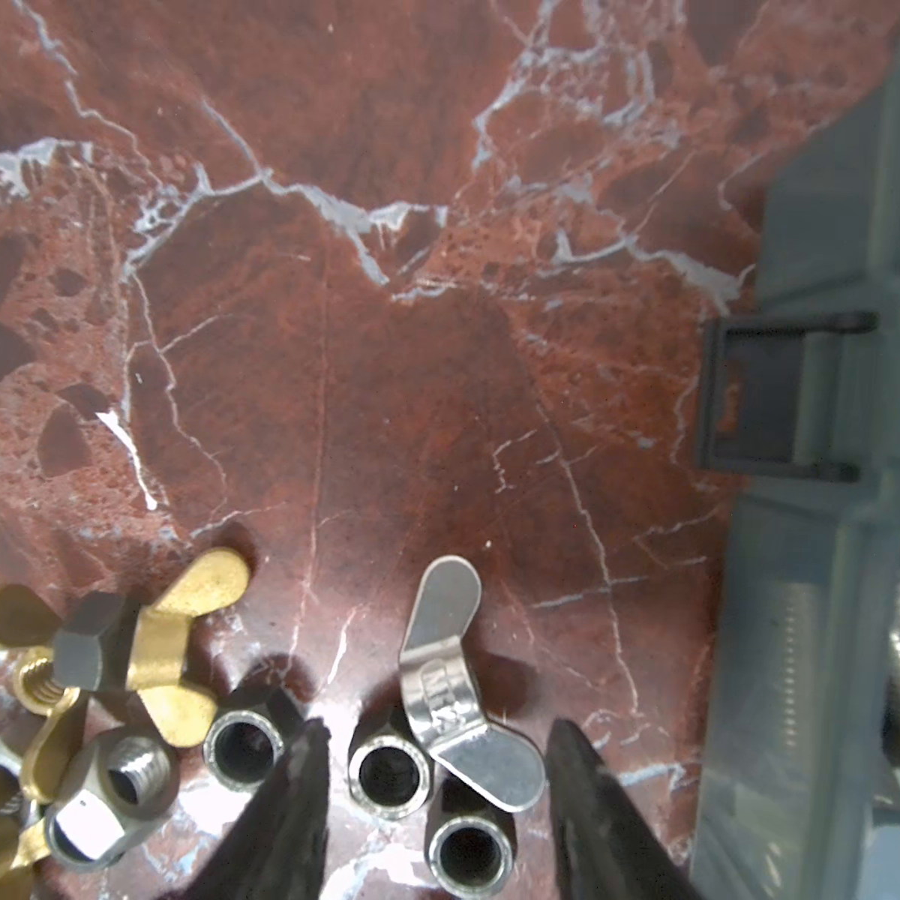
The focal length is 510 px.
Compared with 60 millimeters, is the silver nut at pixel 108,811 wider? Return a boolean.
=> False
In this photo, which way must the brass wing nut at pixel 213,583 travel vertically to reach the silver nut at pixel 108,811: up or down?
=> Down.
